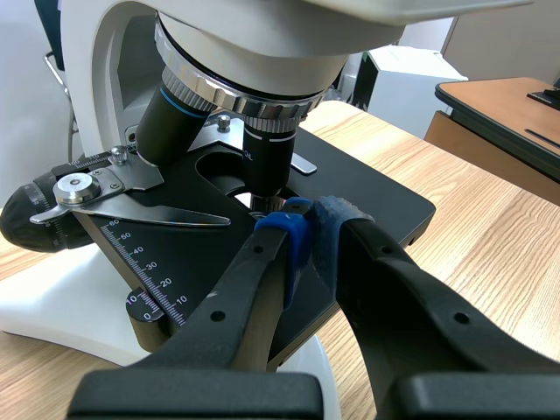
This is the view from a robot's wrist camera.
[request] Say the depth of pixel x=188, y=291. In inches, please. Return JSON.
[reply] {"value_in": 4.7}
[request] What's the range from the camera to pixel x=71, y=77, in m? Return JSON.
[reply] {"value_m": 0.181}
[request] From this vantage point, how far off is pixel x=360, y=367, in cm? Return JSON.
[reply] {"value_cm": 30.0}
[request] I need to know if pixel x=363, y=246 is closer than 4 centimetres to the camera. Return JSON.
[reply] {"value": false}
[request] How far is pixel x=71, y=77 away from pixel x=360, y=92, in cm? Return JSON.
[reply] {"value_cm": 194.1}
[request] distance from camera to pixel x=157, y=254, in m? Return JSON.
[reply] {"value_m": 0.131}
